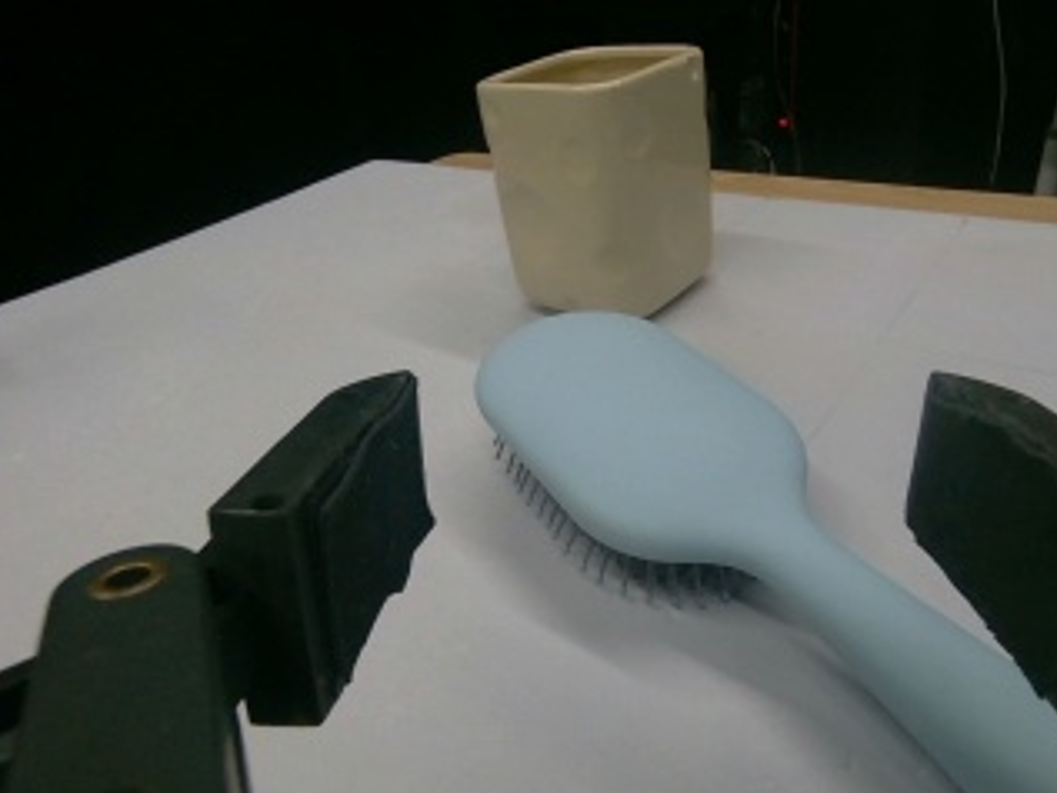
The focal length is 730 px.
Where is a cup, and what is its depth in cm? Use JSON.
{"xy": [601, 178], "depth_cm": 28.6}
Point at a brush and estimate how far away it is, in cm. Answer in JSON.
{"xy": [688, 458], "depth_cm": 18.9}
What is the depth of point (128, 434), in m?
0.310
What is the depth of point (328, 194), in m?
0.583
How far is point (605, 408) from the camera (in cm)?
20.8
